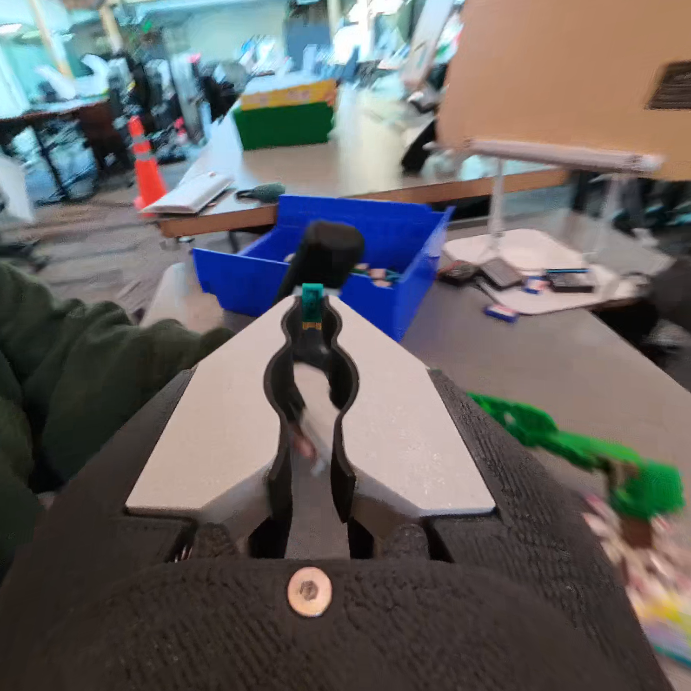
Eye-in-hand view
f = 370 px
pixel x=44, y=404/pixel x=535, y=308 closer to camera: Pixel x=44, y=404
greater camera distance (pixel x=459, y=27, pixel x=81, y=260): Pixel x=81, y=260
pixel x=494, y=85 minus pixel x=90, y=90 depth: -3907 mm
